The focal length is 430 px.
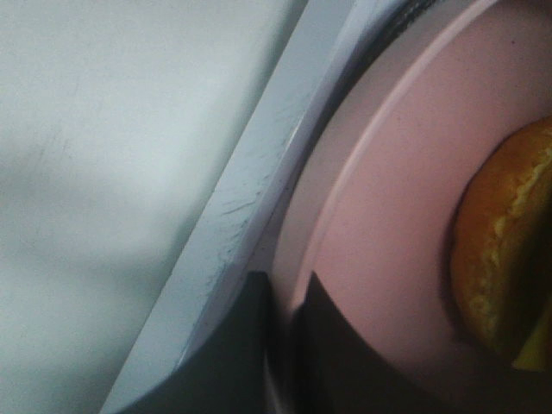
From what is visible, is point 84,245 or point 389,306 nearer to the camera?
point 389,306

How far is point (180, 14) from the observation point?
0.155 meters

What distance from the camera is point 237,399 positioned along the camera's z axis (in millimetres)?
62

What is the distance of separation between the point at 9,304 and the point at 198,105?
96 millimetres

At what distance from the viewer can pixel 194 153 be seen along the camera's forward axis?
0.170m

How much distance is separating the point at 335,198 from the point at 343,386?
0.035 m

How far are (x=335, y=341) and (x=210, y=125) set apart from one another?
0.364 ft

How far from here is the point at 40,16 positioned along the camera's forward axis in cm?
13.1

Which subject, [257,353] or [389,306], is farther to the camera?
[389,306]

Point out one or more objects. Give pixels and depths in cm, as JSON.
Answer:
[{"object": "plate", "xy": [388, 198], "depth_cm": 12.4}, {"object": "burger", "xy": [504, 260], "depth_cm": 13.1}]

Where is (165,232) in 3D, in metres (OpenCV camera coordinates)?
(-0.044, 0.016, 0.170)

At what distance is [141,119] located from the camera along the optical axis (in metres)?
0.157

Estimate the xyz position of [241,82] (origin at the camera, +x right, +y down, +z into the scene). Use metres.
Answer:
(-0.014, -0.044, 0.174)

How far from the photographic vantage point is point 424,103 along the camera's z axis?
11.8 centimetres

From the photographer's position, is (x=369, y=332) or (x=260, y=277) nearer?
(x=260, y=277)

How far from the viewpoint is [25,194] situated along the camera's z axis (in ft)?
0.463

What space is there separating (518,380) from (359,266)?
0.085m

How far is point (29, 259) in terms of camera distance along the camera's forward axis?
0.148 metres
